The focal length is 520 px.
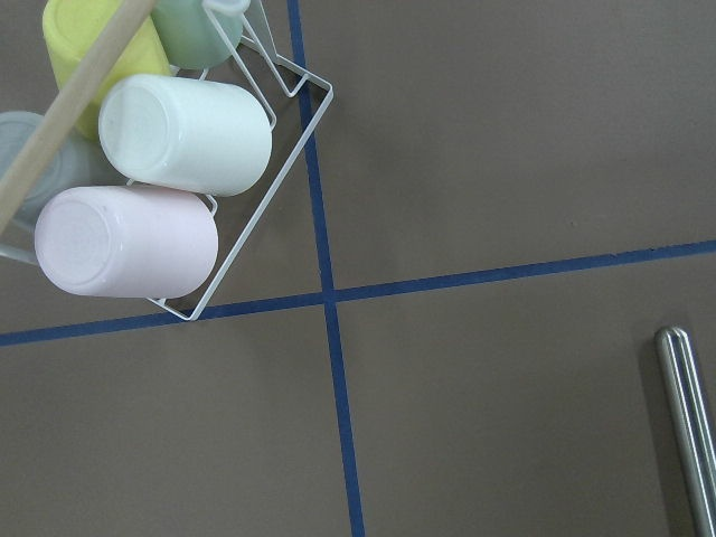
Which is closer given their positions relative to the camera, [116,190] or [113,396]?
[116,190]

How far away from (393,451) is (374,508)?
45 millimetres

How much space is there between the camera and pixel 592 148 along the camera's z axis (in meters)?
0.432

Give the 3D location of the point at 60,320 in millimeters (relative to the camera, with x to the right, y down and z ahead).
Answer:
(-242, 40, 423)

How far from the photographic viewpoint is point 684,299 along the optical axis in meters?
0.415

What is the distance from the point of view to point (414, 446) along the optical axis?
1.327 ft

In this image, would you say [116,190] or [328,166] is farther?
[328,166]

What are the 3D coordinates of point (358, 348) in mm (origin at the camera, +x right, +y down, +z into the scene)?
(0, 61, 415)

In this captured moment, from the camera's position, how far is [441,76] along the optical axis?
17.45 inches

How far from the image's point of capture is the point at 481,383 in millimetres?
410

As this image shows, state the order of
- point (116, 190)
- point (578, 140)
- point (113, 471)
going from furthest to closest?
point (578, 140) > point (113, 471) > point (116, 190)

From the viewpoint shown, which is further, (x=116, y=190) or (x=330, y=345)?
(x=330, y=345)

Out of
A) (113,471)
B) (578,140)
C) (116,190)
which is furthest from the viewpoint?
(578,140)

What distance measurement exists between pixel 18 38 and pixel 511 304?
1.589ft

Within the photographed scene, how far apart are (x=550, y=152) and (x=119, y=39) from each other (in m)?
0.328

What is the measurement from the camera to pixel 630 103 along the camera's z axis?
437 millimetres

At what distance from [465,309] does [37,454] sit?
359mm

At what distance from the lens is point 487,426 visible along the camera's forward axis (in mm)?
405

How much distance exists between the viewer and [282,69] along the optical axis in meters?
0.445

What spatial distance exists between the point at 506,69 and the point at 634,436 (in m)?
0.315

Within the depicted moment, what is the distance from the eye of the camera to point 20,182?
262 mm

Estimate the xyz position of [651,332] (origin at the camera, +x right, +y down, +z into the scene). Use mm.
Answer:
(232, 49, 412)

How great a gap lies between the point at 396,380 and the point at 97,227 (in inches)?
9.60
